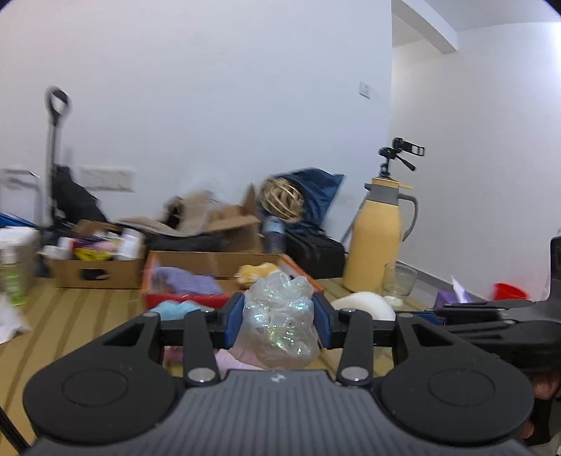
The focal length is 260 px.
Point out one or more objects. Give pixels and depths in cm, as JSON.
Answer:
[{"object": "crumpled iridescent plastic wad", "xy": [280, 319], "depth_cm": 13.7}]

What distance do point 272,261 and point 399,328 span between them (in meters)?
0.609

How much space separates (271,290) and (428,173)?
2534 mm

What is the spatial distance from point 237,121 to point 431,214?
1941 mm

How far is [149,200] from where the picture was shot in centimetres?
102.3

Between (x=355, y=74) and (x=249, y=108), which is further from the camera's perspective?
(x=355, y=74)

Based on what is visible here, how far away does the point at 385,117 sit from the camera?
146.1 centimetres

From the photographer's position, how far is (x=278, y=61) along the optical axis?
110.1 centimetres

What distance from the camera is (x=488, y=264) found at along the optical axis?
5.343 feet

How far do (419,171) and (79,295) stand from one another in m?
2.660

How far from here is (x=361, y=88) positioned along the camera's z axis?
1.333 m

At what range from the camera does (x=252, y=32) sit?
3.292 feet

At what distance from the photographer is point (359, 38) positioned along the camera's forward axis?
1.244 m

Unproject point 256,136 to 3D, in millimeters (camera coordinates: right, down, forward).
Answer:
(-105, -456, 1159)

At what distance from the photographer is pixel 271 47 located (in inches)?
41.92

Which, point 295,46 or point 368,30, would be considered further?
point 368,30

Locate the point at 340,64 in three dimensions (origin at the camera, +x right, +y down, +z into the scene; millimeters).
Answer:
(347, -967, 1239)

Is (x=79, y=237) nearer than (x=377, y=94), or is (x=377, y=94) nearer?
(x=79, y=237)
